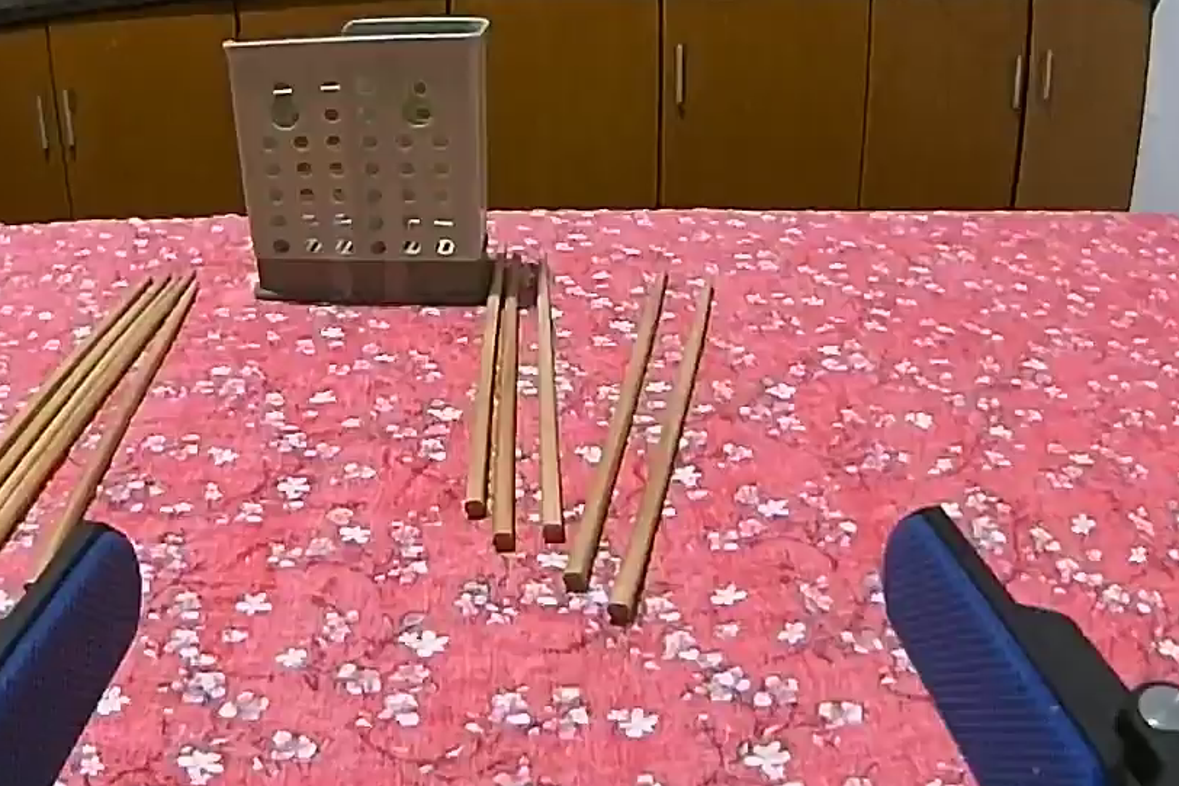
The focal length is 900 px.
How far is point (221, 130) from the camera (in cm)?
156.3
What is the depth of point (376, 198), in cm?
46.0
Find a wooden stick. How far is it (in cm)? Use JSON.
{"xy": [680, 395], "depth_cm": 37.0}
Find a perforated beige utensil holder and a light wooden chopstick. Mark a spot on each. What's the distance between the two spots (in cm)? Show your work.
Perforated beige utensil holder: at (357, 132), depth ~ 44.3 cm
Light wooden chopstick: at (3, 513), depth ~ 28.5 cm
Offset in the image plane ~ 19.4 cm
Depth offset = 44.3 - 28.5 = 15.8 cm
Total distance = sqrt(offset in the image plane**2 + depth offset**2) = sqrt(19.4**2 + 15.8**2) = 25.0 cm
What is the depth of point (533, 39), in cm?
154.4
